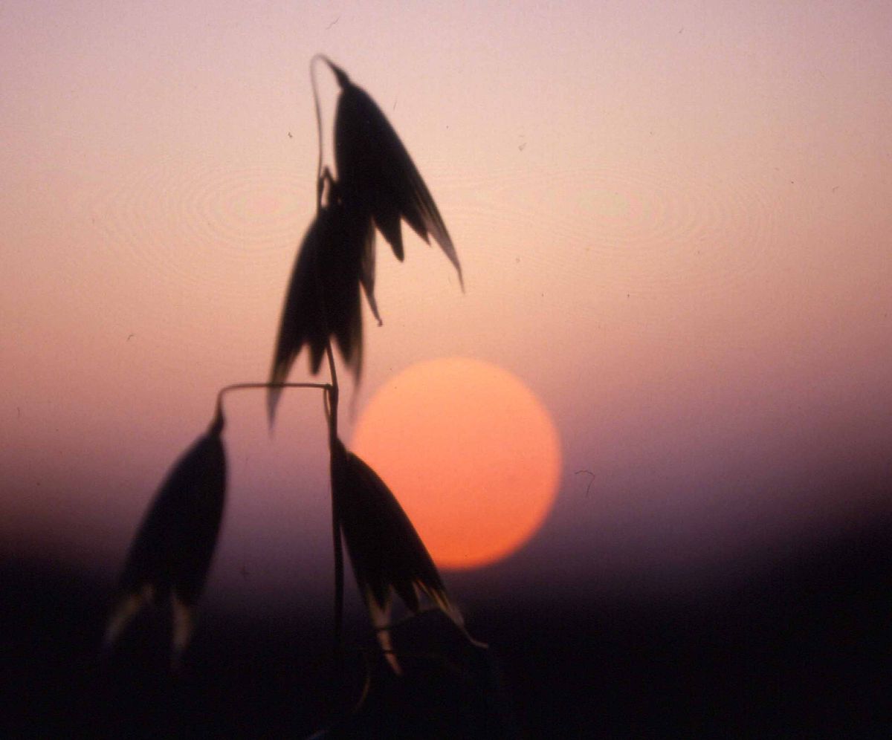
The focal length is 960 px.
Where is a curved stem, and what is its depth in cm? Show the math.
Position in the image: (331, 370)
Edges: (318, 53), (340, 651)
Size in the image = √((340 − 318)² + (651 − 53)²) = 598 px
Physical size ≈ 6.3 cm
Distance = focal length × physical size / size in the image = 960 × 6.3 / 598 = 10.1 cm
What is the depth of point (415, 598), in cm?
10.5
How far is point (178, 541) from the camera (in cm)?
9.8
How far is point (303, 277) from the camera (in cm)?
11.0
